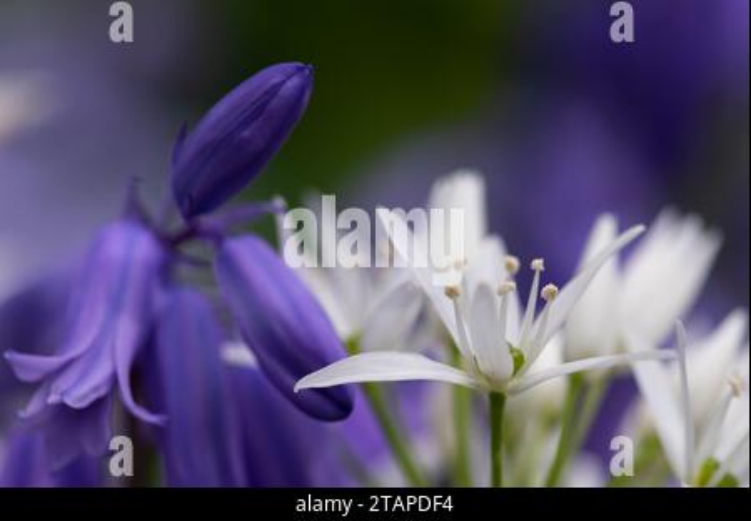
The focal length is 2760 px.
1. At what distance from the camera does the white petal at column 384, row 371 appear? A rough figure will do.
17 cm
2. How far off is the green flower stem at column 389, row 428 from whoever took this picture? A rough figure will do.
18 cm
3. How far would I have to move to get from the flower stamen at column 531, row 299 to the drooping bluebell bell at column 194, row 394 in a straight line? A rough figure will do.
2 cm
4. Do you think the surface at column 217, row 62 or the closed flower bud at column 237, row 137 is closer to the camera?
The closed flower bud at column 237, row 137
5. How far do you reckon the green flower stem at column 389, row 428 is from the closed flower bud at column 237, row 137? A rough figure will do.
2 cm
6. Compute the depth of the flower stamen at column 531, row 299 in camera coordinates. A rough figure will do.
17 cm
